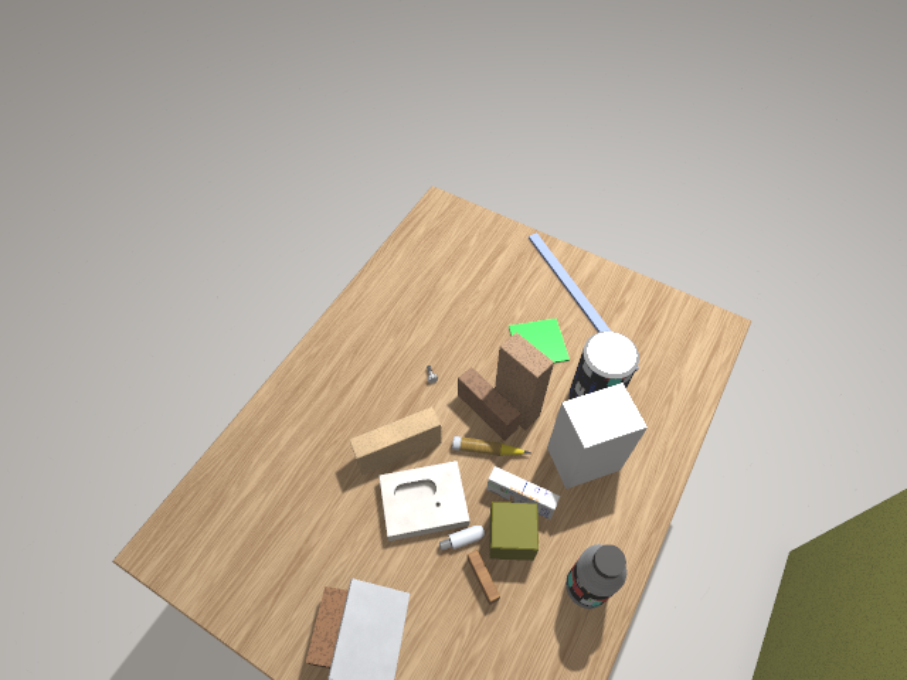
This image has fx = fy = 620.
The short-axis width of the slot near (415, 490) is 0.9 inches.
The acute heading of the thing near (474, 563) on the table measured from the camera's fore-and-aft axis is 26 deg.
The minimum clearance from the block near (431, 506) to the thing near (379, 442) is 0.6 inches.
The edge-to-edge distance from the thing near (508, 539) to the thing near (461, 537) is 0.2 inches.
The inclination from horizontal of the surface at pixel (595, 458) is 90 deg.
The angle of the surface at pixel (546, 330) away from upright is 90 deg.
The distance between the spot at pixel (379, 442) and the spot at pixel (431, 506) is 3.9 inches.
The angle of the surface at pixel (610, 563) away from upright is 90 deg.
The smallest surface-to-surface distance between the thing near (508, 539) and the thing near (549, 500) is 0.2 inches.
